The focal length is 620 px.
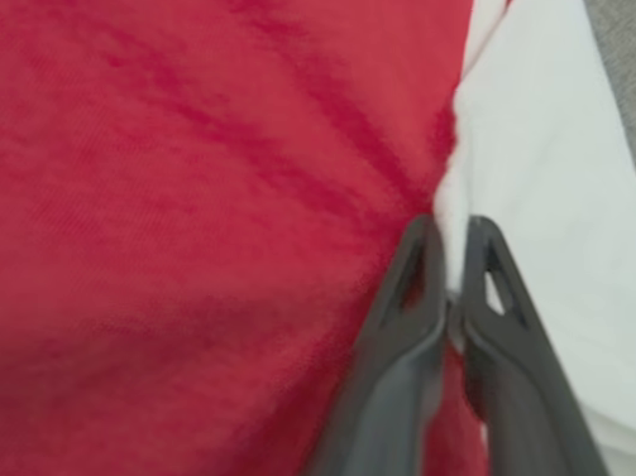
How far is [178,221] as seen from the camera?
10.2 cm

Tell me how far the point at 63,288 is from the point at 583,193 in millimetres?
100

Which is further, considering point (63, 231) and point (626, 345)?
point (626, 345)

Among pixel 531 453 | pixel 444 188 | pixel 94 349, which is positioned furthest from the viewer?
pixel 444 188

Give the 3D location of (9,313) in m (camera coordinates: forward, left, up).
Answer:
(0.090, 0.040, -0.010)

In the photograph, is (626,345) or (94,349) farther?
(626,345)

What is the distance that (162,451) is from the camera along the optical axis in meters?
0.09

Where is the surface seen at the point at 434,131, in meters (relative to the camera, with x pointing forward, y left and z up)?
(0.122, -0.023, 0.022)

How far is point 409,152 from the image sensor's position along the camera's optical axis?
0.12 m

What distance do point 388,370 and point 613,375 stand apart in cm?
6.1

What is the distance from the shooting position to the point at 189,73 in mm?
109

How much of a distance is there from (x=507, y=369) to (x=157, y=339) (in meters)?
0.05

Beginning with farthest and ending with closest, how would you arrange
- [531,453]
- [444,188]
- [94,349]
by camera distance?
[444,188] > [94,349] > [531,453]

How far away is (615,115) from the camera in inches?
5.46

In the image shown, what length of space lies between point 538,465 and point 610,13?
141 mm

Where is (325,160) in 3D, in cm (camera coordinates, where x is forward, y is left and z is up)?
(11.3, -0.2, 1.4)

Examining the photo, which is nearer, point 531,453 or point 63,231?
point 531,453

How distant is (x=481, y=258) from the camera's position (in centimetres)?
9.4

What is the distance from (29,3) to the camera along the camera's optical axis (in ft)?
0.33

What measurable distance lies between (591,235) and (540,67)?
41 millimetres

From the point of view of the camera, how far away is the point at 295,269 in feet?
0.34

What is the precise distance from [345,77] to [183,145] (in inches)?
1.31

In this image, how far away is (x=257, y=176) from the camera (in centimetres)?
10.8
